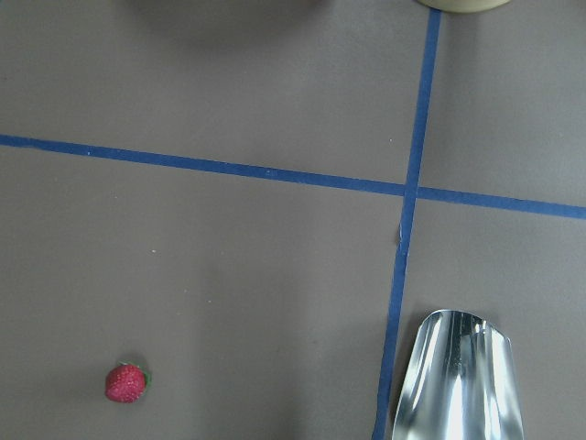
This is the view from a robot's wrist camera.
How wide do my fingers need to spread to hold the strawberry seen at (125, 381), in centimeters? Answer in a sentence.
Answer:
From the image, the width of the strawberry seen at (125, 381) is estimated at 3 centimeters.
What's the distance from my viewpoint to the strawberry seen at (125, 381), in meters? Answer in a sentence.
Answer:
The distance between the lens and the strawberry seen at (125, 381) is 0.35 meters.
